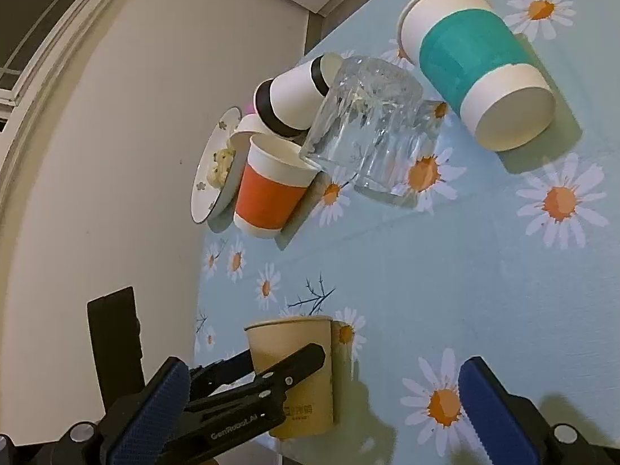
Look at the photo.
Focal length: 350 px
The orange-sleeved cup at pixel <279, 177> is approximately 62 mm in width.
Between the brown paper cup at pixel <273, 340> and the teal-sleeved cup at pixel <451, 32>, the distance is 232 mm.
Measured along its longest side, the orange-sleeved cup at pixel <279, 177> is about 105 mm.
